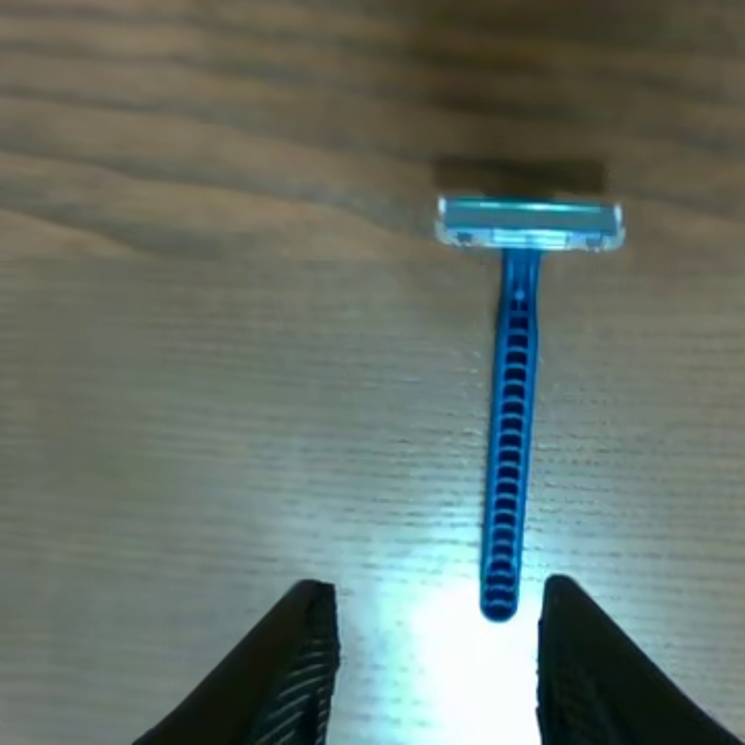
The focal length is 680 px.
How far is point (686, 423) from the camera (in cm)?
18.0
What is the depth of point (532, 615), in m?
0.194
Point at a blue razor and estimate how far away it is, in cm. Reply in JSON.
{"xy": [518, 226], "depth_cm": 15.4}
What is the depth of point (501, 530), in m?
0.182
